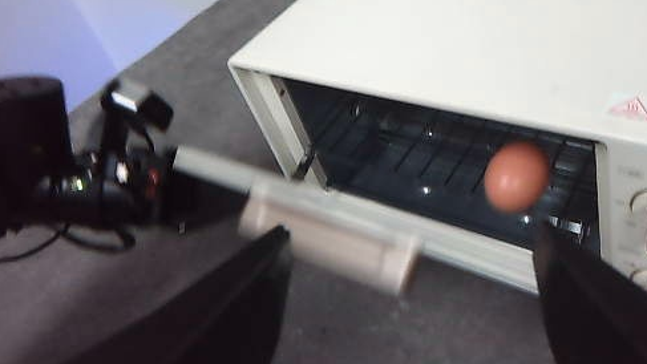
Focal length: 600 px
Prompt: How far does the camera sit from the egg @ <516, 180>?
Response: About 16.4 inches from the camera.

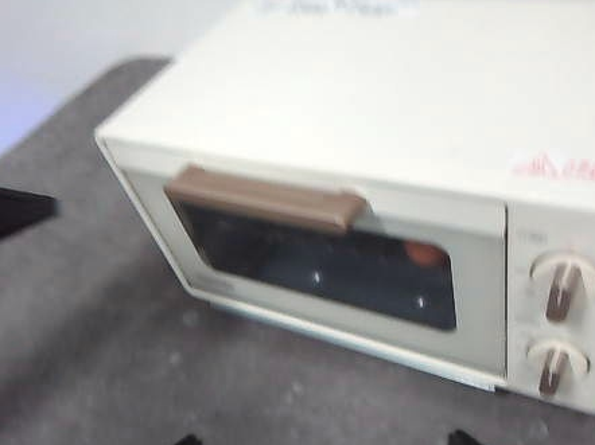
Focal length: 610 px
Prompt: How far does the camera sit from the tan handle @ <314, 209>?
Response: About 13.5 inches from the camera.

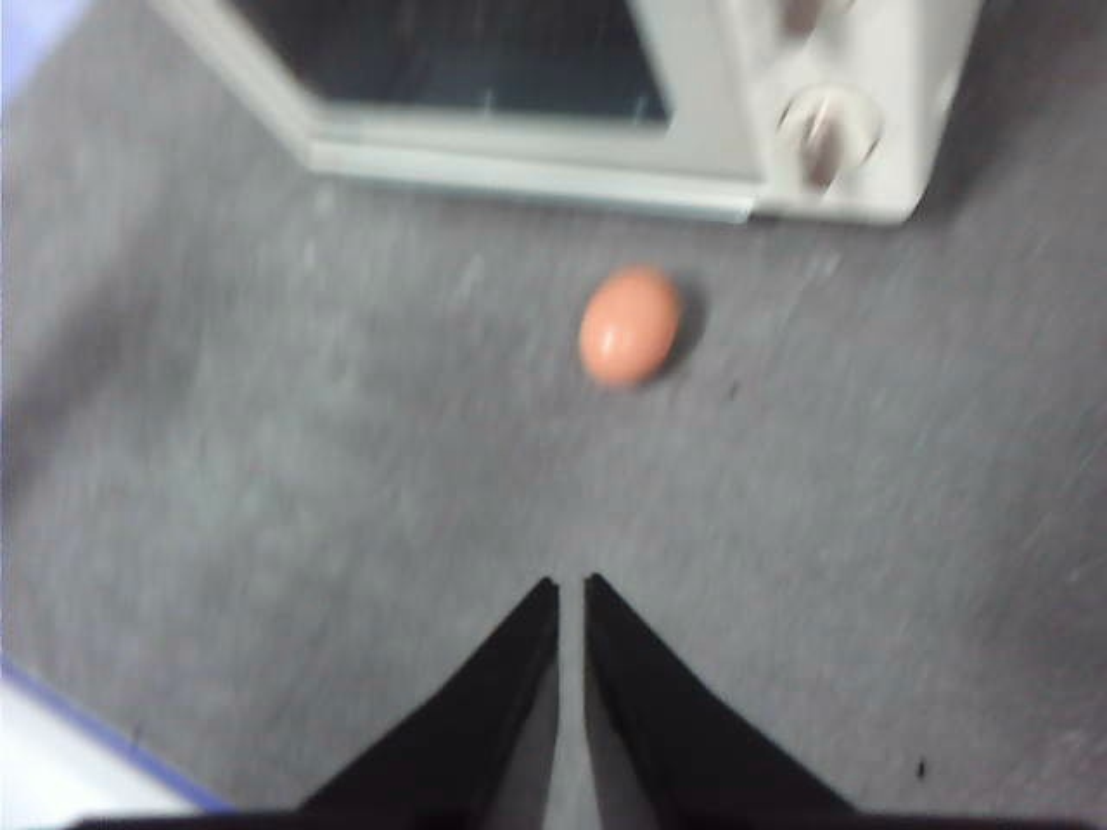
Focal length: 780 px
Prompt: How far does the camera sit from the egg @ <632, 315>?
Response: About 13.8 inches from the camera.

